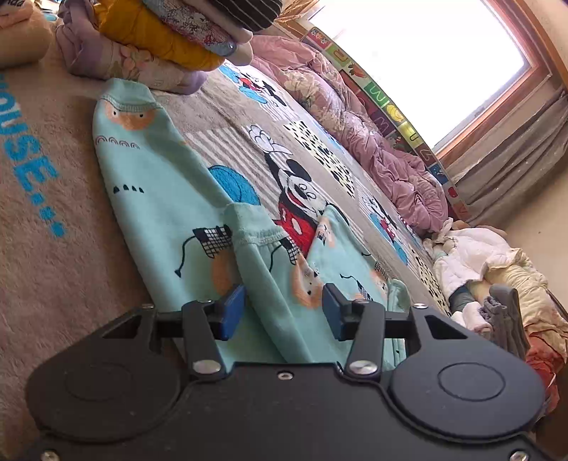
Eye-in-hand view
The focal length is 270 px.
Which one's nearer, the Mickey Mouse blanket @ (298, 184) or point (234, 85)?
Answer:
The Mickey Mouse blanket @ (298, 184).
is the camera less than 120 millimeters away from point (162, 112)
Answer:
No.
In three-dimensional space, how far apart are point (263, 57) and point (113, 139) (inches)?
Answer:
52.7 inches.
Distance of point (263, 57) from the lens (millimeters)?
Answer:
1202 millimeters.
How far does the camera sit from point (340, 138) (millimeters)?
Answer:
1257 millimeters.
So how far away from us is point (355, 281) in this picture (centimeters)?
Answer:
33.2 centimeters.
